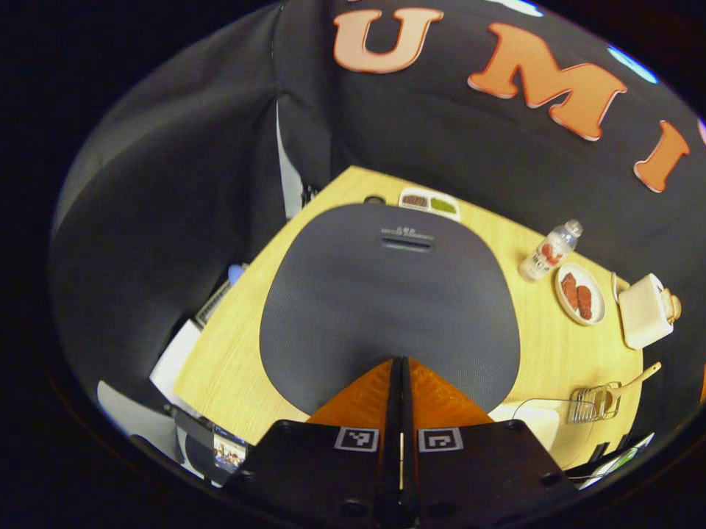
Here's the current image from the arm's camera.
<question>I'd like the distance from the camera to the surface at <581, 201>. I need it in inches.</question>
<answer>15.2 inches</answer>
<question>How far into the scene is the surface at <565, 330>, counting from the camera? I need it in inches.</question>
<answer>13.5 inches</answer>
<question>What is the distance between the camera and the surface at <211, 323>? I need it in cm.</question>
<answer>37.6 centimetres</answer>
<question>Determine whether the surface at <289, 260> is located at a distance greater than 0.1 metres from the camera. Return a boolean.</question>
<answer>True</answer>
